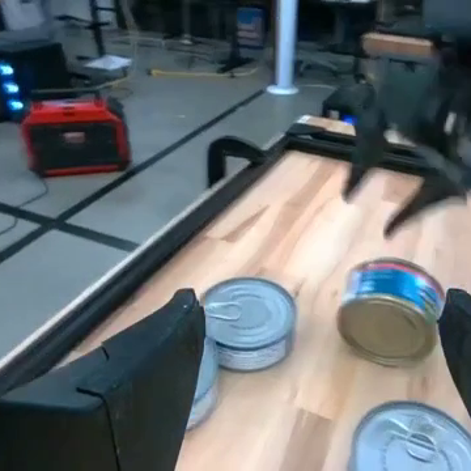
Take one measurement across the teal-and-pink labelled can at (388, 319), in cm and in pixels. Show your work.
Real size ~ 9.3 cm
Endpoints: (378, 363), (404, 260)
Apparent size = sqrt((404 - 378)**2 + (363 - 260)**2) = 106 px
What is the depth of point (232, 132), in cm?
313.3
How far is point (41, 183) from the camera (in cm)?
236.3
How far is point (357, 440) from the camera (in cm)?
27.6
